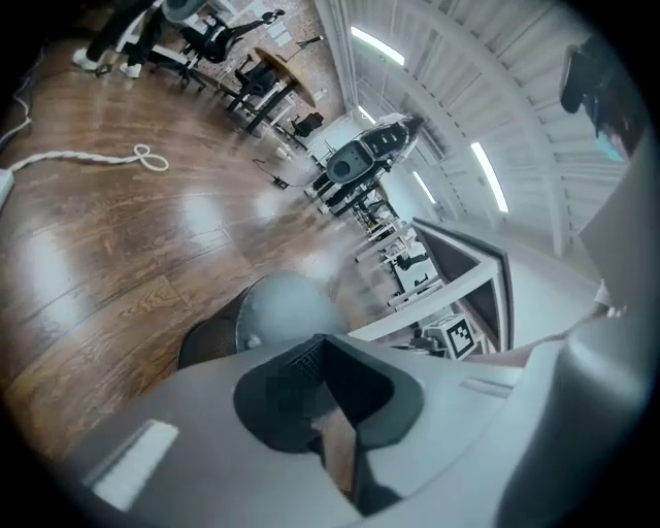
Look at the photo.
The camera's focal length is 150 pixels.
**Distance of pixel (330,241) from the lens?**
approx. 1283 millimeters

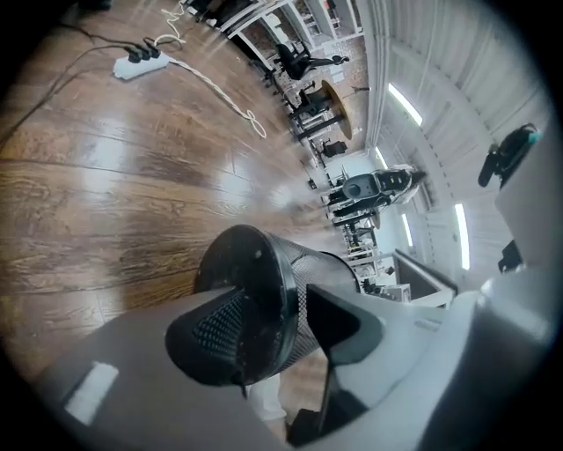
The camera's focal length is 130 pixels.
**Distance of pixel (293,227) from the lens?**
approx. 615 millimeters

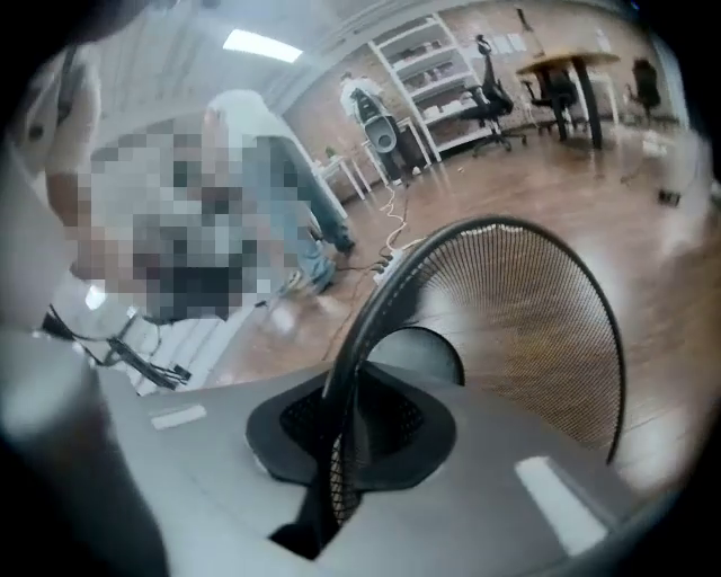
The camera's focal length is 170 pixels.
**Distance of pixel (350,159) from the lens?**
approx. 2786 millimeters

